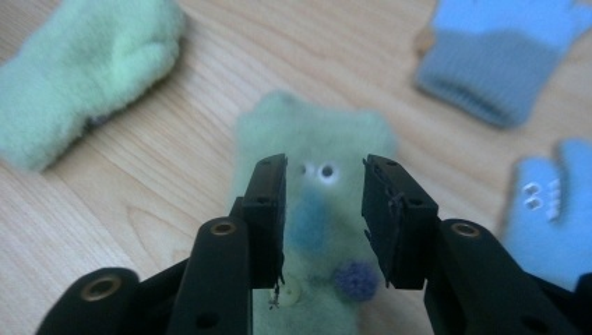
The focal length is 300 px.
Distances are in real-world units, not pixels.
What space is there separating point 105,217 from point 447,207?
0.518ft

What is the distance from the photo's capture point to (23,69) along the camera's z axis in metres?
0.14

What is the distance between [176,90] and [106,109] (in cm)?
3.6

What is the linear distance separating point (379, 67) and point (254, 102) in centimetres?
7.4

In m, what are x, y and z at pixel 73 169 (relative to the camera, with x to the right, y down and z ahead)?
(-0.107, 0.001, 0.145)

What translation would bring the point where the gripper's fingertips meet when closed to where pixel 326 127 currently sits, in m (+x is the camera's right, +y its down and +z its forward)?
(0.003, -0.022, 0.006)

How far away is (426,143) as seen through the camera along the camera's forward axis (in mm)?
155

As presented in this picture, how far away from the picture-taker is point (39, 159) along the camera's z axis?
0.14 m

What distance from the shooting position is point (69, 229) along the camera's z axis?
0.13 metres

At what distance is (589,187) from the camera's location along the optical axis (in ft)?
0.45

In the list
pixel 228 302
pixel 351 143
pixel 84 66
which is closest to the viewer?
pixel 228 302

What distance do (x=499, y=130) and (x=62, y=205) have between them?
8.62 inches

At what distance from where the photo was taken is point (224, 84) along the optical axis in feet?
0.55

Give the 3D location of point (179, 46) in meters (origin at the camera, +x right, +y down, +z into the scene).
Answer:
(-0.068, -0.070, 0.176)

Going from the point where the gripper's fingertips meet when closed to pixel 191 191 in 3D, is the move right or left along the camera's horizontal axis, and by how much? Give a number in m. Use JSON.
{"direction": "left", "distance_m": 0.057}

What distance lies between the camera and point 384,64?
0.17m

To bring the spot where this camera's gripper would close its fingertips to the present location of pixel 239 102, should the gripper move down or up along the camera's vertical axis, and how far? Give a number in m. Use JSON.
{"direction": "up", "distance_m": 0.041}

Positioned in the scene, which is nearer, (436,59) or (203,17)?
(436,59)

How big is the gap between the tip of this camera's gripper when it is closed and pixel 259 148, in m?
0.04

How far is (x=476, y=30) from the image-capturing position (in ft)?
0.57

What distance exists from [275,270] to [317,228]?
0.03 m

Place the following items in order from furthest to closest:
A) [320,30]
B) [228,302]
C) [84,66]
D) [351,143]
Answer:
[320,30]
[84,66]
[351,143]
[228,302]

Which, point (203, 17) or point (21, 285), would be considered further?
point (203, 17)

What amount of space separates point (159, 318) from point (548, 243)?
0.15m

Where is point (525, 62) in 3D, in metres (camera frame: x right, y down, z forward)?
(0.122, -0.056, 0.160)

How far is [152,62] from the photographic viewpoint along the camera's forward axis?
0.15 meters

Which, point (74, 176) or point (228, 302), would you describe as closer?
point (228, 302)
